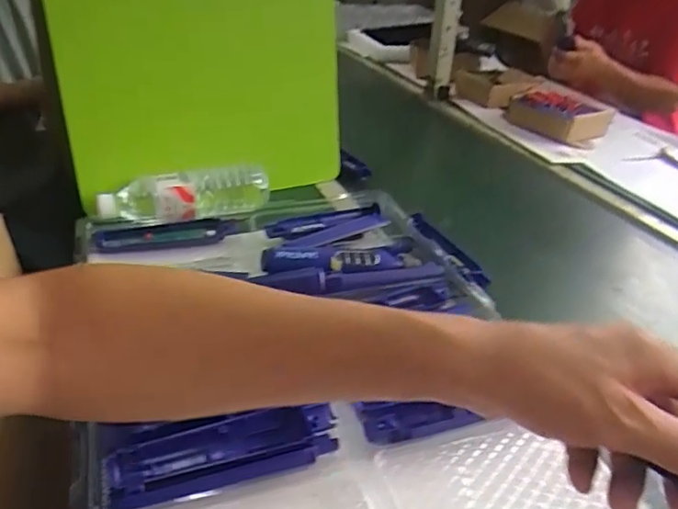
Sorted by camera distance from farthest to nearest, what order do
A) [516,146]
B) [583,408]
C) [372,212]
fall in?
[516,146]
[372,212]
[583,408]

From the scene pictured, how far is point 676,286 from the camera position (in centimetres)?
78.7

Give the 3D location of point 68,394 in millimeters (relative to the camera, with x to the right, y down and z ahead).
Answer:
(-150, 78, 316)

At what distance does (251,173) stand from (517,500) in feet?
2.037

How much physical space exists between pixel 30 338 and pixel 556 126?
1.266 metres

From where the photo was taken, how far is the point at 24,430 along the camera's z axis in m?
0.540

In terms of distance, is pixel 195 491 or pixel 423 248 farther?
pixel 423 248

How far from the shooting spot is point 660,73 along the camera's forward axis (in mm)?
1620

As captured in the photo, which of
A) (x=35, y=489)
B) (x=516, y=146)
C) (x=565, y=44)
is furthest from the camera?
(x=565, y=44)

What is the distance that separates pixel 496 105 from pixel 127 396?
4.503 ft

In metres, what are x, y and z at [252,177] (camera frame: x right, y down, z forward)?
(-0.138, -0.122, 0.908)

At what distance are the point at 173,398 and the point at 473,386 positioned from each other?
0.170 m

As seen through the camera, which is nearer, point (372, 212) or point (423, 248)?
point (423, 248)

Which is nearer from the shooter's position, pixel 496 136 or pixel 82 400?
pixel 82 400

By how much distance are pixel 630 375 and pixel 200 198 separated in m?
0.704

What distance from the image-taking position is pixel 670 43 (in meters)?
1.563

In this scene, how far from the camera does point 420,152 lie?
4.558 ft

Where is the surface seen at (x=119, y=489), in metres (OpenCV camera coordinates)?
(-0.159, 0.170, 0.414)

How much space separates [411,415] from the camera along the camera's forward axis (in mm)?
507

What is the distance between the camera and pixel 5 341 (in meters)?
0.296

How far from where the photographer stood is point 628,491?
312 mm

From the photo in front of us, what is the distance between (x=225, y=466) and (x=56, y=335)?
0.184 meters

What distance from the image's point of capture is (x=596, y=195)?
3.515ft
